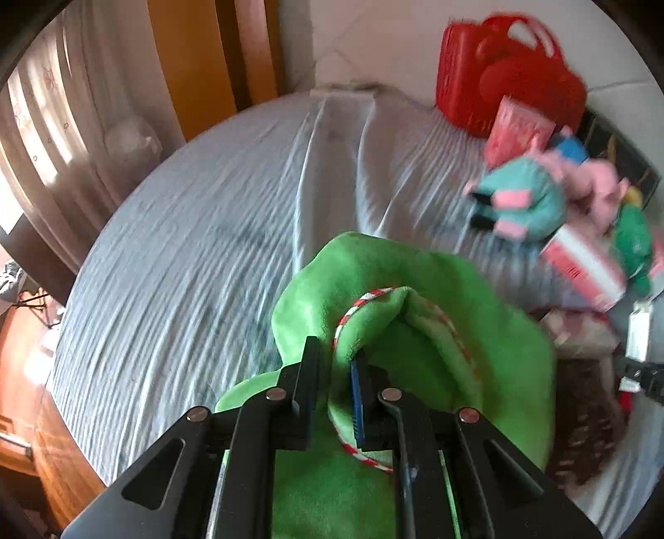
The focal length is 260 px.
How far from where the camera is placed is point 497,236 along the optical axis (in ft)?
0.756

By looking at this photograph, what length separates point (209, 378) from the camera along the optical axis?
0.167m

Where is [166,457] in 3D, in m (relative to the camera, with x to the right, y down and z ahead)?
(-0.047, 0.050, 0.048)

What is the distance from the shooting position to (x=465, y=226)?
239mm

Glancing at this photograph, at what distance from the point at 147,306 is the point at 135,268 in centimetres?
6.6

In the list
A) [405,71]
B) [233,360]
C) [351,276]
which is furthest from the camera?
[405,71]

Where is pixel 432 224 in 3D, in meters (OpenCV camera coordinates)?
(0.103, -0.056, 0.239)

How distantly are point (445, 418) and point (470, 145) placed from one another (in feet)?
1.455

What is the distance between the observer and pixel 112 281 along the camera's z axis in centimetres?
22.3

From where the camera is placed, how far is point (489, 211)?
0.218 metres

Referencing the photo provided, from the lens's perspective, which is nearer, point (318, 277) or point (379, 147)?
point (318, 277)

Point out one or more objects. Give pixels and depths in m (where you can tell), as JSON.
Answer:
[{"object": "green plush hat", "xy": [435, 298]}, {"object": "red bag", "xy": [511, 78]}, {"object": "wooden floor", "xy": [54, 455]}, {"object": "blue-grey bedcover", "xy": [198, 257], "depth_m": 0.231}]

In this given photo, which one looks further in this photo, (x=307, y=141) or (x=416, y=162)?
(x=307, y=141)

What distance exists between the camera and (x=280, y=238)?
237 millimetres

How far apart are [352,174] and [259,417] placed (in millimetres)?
279

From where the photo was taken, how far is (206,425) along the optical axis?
6.1cm

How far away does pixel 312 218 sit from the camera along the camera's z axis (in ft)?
0.801

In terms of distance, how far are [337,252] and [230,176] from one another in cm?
24.8
